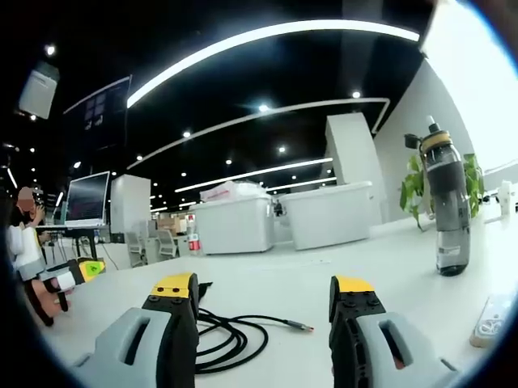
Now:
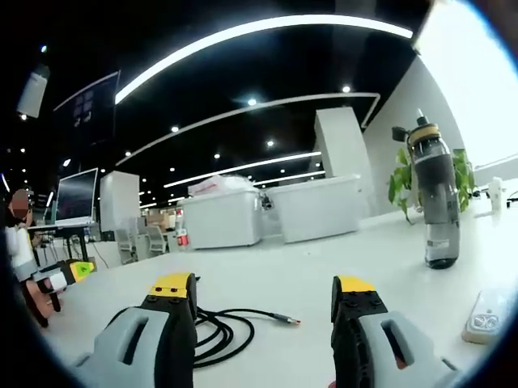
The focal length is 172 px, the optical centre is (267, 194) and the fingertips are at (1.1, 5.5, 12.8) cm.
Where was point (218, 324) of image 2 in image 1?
[231, 330]
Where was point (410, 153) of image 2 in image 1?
[422, 161]
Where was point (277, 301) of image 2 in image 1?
[290, 308]
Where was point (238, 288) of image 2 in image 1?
[251, 295]
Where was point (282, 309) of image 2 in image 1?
[296, 316]
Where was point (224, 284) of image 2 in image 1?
[237, 290]
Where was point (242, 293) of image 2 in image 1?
[255, 299]
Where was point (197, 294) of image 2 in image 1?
[206, 298]
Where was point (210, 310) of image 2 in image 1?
[224, 316]
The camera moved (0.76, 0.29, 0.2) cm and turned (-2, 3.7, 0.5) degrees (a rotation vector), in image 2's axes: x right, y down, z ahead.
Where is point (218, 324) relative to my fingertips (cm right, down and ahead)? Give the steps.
Match in image 1: (231, 330)
Lens distortion: too large to triangulate
Estimated depth ≈ 15.0 cm
Right of the camera ≈ -5.7 cm
Down from the camera ≈ 15.1 cm
From the fingertips = (right, down, depth) - fingertips = (-5.7, 15.1, 15.0) - (1.1, 5.5, 12.8) = (-6.8, 9.6, 2.2) cm
If I closed now, would that point be between the fingertips? no
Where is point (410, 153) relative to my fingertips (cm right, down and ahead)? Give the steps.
Match in image 1: (422, 161)
Lens distortion: too large to triangulate
Estimated depth ≈ 20.1 cm
Right of the camera ≈ 23.4 cm
Down from the camera ≈ -6.6 cm
From the fingertips = (right, down, depth) - fingertips = (23.4, -6.6, 20.1) - (1.1, 5.5, 12.8) = (22.3, -12.1, 7.3) cm
If I closed now, would that point be between the fingertips? no
